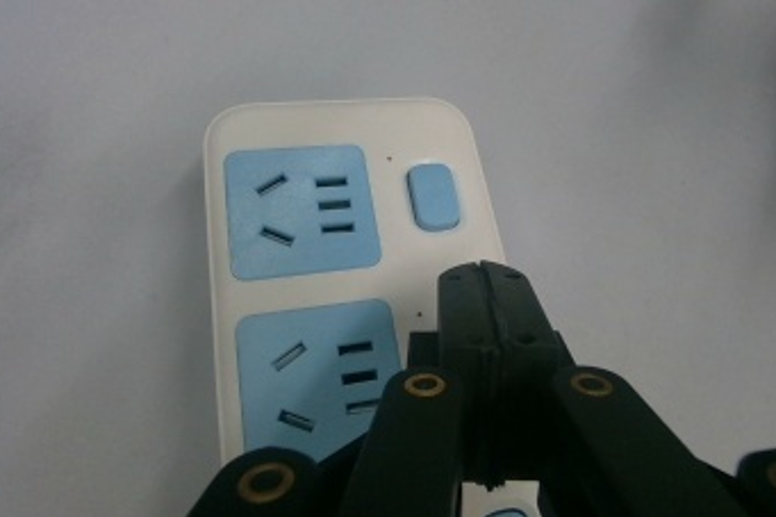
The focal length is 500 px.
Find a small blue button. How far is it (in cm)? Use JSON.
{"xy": [433, 199], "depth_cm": 12.7}
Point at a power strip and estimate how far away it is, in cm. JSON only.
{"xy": [349, 210], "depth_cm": 12.3}
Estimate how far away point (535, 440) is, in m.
0.08
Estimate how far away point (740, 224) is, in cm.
18.1
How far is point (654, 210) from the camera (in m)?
0.18
